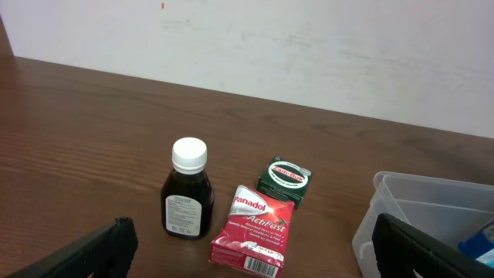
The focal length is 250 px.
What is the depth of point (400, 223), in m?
0.081
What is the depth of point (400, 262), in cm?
7.9
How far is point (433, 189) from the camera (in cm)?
26.1
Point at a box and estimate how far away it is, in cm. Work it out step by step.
Pixel: (283, 181)
Endpoints: (264, 171), (306, 191)
Span in pixels = √((306 - 264)² + (191 - 171)²) = 47 px
Real span ≈ 6.0 cm
Distance from the camera = focal length · real span / span in pixels = 250 · 6.0 / 47 = 31.9 cm
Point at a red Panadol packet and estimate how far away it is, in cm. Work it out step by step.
Pixel: (249, 243)
Endpoints: (225, 223), (287, 240)
Span in pixels = √((287 - 225)² + (240 - 223)²) = 64 px
Real span ≈ 6.3 cm
Distance from the camera = focal length · real span / span in pixels = 250 · 6.3 / 64 = 24.6 cm
